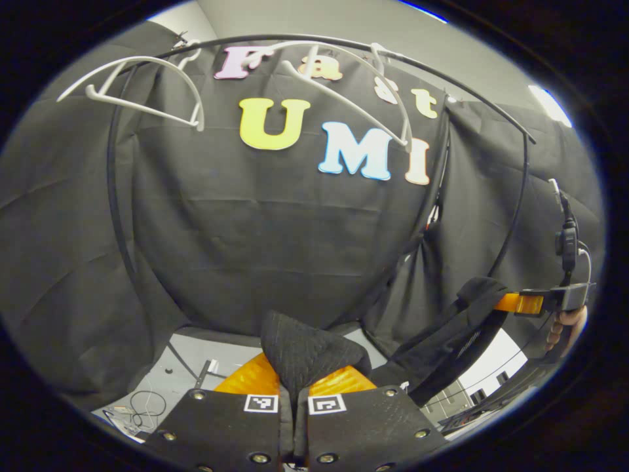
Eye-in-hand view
1. Check if pixel (378, 273) is closer to camera than pixel (214, 123).
no
2. Report the depth value at pixel (430, 147). Reply in plain English.
From the lens, pixel (430, 147) is about 973 millimetres away.
3. Depth check: is pixel (432, 146) in front of pixel (413, 292) from the camera's point of view?
yes
